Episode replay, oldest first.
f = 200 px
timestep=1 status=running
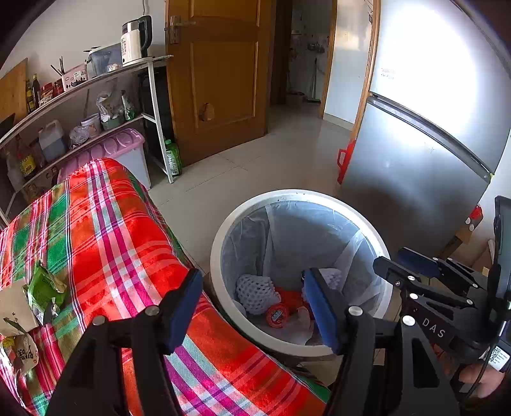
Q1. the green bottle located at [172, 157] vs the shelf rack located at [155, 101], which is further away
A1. The green bottle

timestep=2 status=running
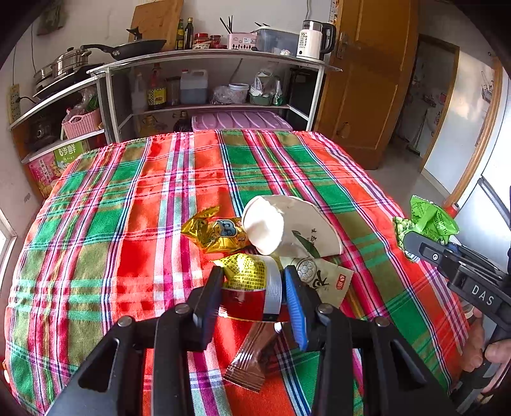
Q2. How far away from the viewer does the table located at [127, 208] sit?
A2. Around 19.8 centimetres

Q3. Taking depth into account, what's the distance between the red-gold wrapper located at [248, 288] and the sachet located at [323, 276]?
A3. Around 7.0 centimetres

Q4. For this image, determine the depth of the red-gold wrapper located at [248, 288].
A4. Around 10.8 centimetres

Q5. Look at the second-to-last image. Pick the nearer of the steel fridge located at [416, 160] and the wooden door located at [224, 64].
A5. The steel fridge

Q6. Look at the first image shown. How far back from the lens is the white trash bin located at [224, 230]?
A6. Around 25.0 centimetres

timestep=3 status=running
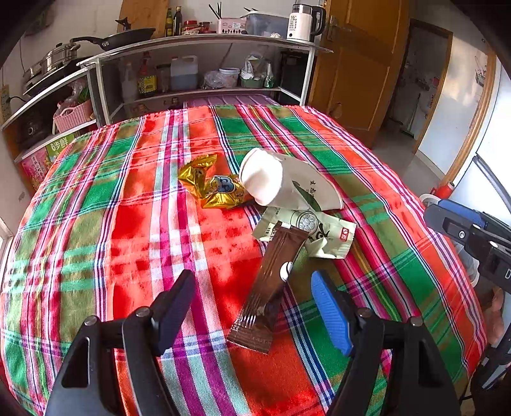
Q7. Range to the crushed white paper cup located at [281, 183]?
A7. Around 13.9 centimetres

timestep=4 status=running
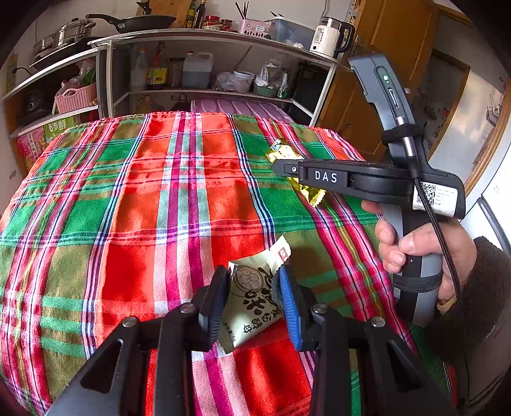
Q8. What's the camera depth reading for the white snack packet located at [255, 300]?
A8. Around 10.2 centimetres

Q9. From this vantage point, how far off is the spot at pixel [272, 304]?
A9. Around 10.3 centimetres

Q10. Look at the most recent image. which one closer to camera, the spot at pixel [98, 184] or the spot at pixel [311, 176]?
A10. The spot at pixel [311, 176]

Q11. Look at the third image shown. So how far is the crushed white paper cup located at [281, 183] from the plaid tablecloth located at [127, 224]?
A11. Around 13.3 centimetres

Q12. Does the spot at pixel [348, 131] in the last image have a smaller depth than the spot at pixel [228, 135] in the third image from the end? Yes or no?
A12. No

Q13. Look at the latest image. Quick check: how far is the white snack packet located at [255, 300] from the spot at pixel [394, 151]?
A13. Around 11.8 centimetres

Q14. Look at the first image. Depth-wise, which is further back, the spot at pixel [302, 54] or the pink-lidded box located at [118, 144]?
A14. The spot at pixel [302, 54]

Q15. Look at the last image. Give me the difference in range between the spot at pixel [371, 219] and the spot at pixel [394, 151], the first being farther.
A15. Around 11.7 centimetres

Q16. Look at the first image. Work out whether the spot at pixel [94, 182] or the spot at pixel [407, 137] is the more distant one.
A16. The spot at pixel [407, 137]

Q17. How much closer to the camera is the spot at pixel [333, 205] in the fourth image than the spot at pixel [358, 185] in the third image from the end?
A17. 7.4 centimetres

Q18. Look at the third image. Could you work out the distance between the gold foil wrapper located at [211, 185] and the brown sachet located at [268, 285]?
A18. Around 8.9 centimetres

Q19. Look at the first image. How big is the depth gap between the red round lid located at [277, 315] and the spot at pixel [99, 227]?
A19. Around 13.4 centimetres

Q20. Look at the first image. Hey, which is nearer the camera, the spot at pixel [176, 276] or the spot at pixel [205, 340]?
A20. The spot at pixel [205, 340]

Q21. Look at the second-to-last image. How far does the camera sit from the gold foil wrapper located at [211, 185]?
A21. Around 15.5 centimetres

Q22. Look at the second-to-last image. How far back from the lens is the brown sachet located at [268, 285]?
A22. Around 11.5 centimetres

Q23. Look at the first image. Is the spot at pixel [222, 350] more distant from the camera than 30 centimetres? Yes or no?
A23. No

